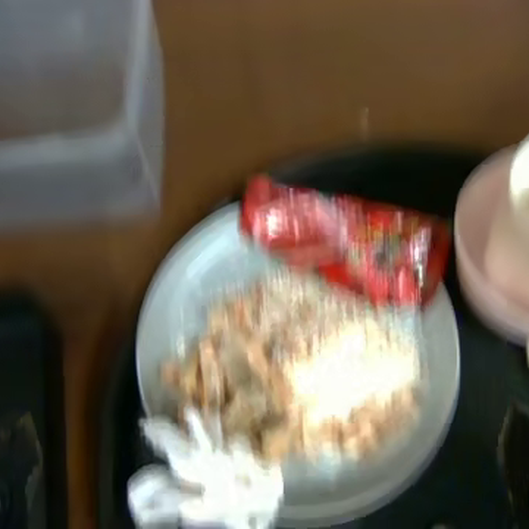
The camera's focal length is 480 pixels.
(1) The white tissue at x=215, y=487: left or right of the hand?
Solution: My answer: left.
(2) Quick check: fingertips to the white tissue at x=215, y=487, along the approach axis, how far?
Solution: The white tissue at x=215, y=487: 8.7 centimetres.
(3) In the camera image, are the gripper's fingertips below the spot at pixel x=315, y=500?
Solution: No.
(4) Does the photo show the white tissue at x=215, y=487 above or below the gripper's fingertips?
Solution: The white tissue at x=215, y=487 appears below the gripper's fingertips in the photo.
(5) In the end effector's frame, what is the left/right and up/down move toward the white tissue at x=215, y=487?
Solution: The gripper should go 2.7 centimetres to the left and 12.3 centimetres down.
